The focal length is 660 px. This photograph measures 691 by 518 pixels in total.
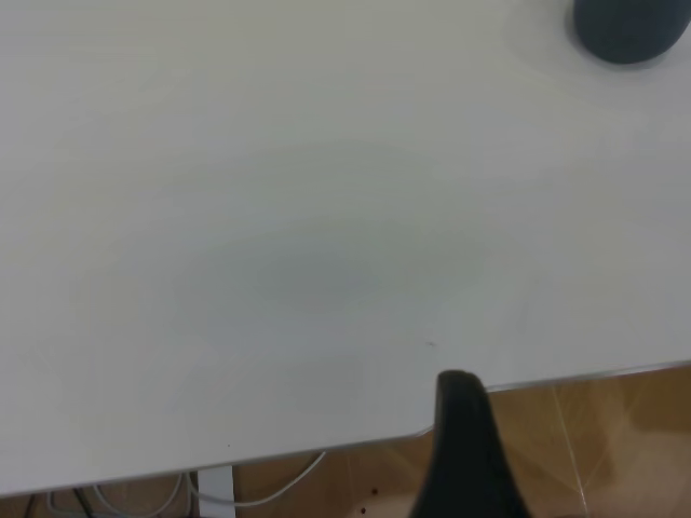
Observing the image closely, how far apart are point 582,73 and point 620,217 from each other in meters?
0.137

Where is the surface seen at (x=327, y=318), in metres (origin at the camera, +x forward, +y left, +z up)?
(0.493, 0.019, -0.039)

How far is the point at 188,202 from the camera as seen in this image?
0.528 meters

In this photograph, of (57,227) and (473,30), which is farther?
(473,30)

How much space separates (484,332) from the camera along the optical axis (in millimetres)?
489

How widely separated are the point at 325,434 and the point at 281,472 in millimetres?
1053

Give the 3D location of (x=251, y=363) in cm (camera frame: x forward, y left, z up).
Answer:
(48.1, 7.4, -7.0)

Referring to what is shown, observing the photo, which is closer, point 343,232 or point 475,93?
point 343,232

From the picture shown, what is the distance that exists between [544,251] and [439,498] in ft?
1.477

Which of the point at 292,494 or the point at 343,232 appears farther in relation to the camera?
the point at 292,494

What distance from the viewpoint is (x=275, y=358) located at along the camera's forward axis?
18.98 inches

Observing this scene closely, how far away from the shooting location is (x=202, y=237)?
0.517 m

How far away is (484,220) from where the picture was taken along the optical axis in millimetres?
523

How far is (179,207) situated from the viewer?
0.526 m

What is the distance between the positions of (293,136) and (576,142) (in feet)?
0.766

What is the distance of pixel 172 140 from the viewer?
549 millimetres

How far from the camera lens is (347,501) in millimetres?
1428

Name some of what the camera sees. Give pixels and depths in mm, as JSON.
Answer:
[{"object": "cup", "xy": [631, 26], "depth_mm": 539}]
